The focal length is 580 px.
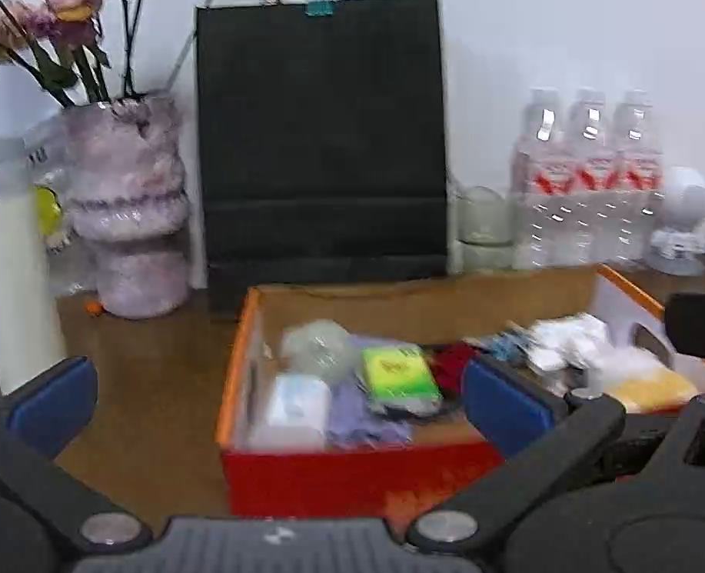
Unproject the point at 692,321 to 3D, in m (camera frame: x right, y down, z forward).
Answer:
(0.104, 0.013, 0.153)

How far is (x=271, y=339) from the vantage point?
507 millimetres

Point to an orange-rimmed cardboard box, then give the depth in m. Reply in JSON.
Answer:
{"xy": [234, 373], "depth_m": 0.359}

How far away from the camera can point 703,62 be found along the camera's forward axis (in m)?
0.632

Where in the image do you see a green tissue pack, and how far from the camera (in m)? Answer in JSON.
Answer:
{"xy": [397, 373], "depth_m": 0.434}

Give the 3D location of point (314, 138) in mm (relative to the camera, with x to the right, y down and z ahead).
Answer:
(-37, -144, 550)

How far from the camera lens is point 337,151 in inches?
21.81

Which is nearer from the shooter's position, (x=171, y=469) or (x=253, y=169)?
(x=171, y=469)

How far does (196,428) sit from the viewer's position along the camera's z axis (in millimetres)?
422

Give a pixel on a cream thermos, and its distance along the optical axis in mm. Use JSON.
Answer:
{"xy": [5, 274], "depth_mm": 354}

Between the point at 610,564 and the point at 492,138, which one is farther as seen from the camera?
the point at 492,138

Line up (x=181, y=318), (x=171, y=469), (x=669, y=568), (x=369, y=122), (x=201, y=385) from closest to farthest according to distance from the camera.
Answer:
1. (x=669, y=568)
2. (x=171, y=469)
3. (x=201, y=385)
4. (x=369, y=122)
5. (x=181, y=318)

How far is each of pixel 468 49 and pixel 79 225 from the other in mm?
483

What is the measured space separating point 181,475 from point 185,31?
485mm

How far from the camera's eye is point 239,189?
563mm

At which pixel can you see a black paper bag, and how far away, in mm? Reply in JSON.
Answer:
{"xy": [323, 164], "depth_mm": 559}

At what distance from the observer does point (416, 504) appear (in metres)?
0.309

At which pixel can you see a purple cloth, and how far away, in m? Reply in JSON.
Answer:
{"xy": [360, 414], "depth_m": 0.414}

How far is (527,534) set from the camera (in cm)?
6.2

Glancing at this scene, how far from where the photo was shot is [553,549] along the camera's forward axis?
5.9 centimetres

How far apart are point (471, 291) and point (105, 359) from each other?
35.0 cm

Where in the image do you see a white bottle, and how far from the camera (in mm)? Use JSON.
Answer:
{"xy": [298, 400], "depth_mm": 341}

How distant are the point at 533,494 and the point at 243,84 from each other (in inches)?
20.77
